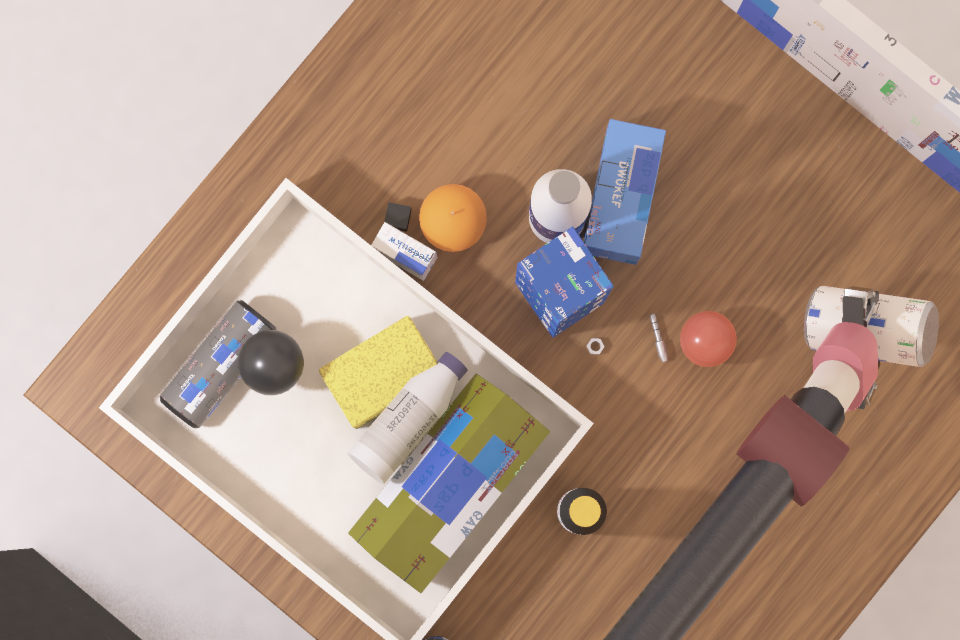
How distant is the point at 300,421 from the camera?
2.440 meters

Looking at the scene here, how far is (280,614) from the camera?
3298mm

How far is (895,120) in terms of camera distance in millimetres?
2395

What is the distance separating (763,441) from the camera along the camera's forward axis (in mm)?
2147

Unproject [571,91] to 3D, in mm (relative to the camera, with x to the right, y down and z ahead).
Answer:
(96, -241, 2470)

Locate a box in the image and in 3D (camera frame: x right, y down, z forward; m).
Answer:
(448, 483), at (-0.031, 0.163, 2.344)

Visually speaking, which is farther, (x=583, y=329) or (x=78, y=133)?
(x=78, y=133)

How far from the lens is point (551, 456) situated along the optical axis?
2.437 m

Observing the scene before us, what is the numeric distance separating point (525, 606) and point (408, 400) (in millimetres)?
256

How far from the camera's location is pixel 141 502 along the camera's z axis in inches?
130.35

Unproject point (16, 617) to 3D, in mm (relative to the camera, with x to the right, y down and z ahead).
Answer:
(-544, 349, 2755)

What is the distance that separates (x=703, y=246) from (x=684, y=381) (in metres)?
0.143

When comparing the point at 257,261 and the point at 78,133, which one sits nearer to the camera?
the point at 257,261

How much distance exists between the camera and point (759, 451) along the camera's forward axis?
215.1cm

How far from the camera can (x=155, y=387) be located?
2.444 meters

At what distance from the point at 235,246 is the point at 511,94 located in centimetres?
33.7

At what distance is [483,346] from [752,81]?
16.00 inches

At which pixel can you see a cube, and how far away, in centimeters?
(398, 216), 243.6 centimeters

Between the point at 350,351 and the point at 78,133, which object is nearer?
the point at 350,351
